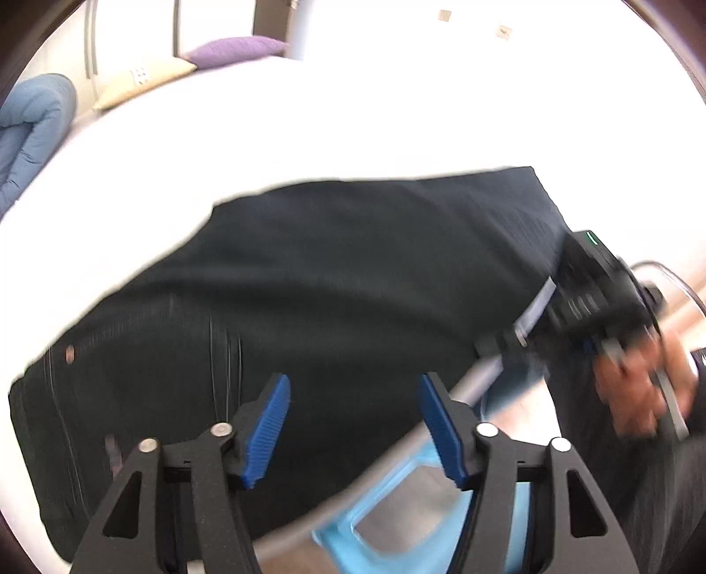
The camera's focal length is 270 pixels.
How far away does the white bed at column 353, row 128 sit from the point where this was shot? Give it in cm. The camera is 35.2 cm from the white bed at column 353, row 128.
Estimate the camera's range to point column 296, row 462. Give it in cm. It's about 16.2 cm away.
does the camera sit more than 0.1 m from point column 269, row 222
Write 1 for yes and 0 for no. 1
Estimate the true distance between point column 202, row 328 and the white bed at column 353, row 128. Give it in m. The distance is about 0.345 m.
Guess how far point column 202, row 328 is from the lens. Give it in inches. The camera is 7.7 in from point column 202, row 328.
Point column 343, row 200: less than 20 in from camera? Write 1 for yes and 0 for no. 1
